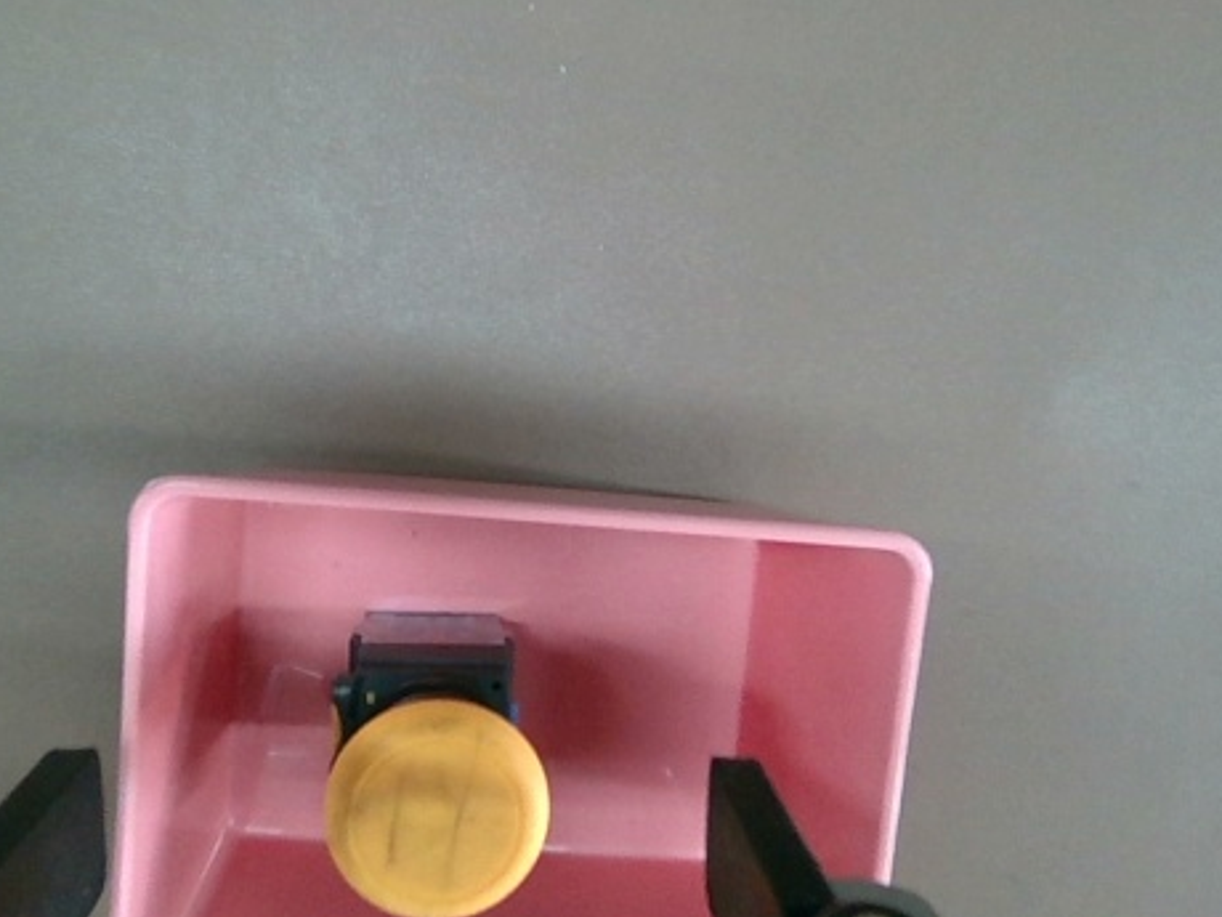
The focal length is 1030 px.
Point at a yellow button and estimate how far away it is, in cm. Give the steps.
Position in the image: (436, 788)
Edges: (325, 810), (548, 810)
Apparent size = 548 - 325 = 223 px
True size ≈ 3.8 cm
Depth = focal length · true size / apparent size = 1030 · 3.8 / 223 = 17.6 cm
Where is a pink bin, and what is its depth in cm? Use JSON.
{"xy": [692, 631], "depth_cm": 25.6}
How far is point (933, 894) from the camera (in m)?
0.267
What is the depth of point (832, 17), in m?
0.247
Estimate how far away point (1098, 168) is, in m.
0.254
